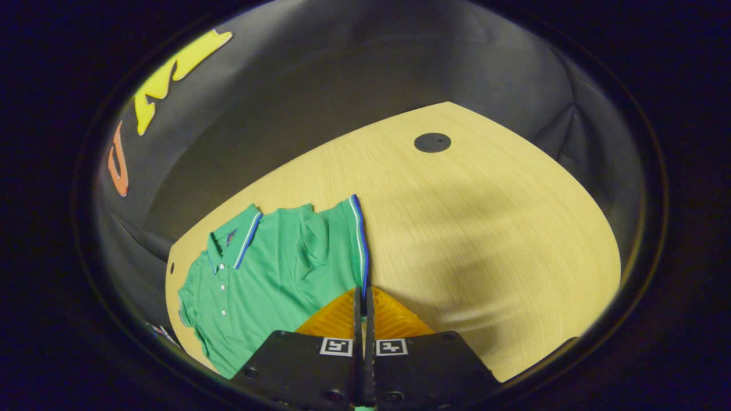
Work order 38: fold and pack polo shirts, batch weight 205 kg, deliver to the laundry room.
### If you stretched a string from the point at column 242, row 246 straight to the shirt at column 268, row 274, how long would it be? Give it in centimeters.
8.2 cm.

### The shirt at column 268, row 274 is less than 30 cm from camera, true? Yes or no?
Yes.

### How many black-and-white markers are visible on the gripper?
There are two markers on the gripper.

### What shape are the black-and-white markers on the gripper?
Square

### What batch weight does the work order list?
205 kg

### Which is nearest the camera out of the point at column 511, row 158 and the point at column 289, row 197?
The point at column 511, row 158.

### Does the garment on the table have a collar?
Yes, it does

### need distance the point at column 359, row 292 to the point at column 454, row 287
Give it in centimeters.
7.9 cm.

